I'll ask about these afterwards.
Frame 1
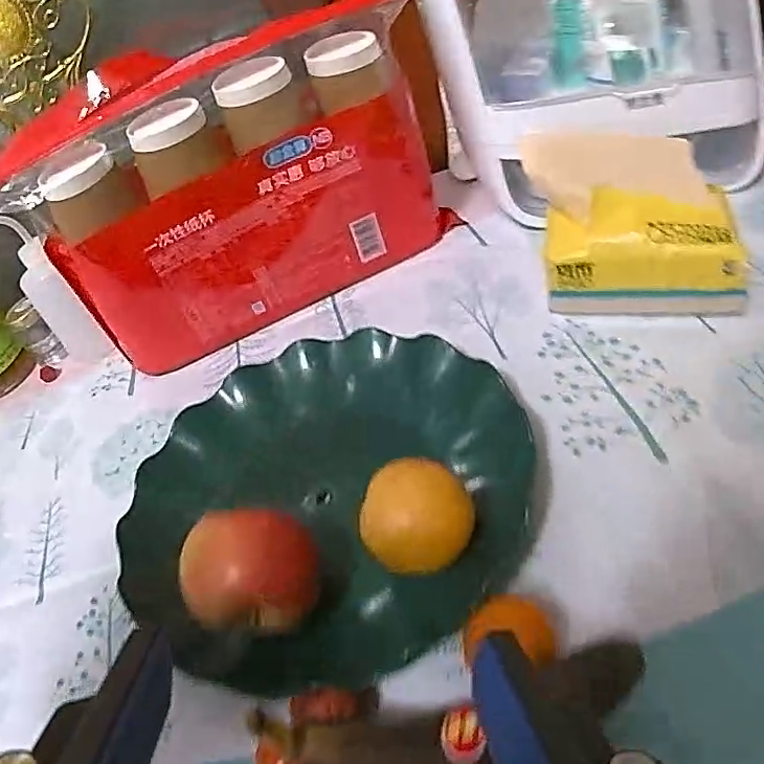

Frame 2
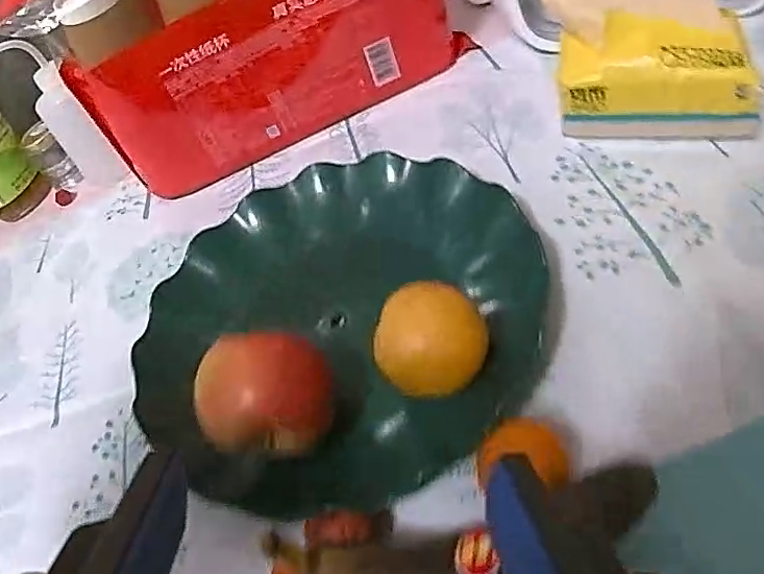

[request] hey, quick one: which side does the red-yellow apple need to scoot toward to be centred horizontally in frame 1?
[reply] Right.
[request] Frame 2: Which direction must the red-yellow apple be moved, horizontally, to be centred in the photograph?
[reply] Right.
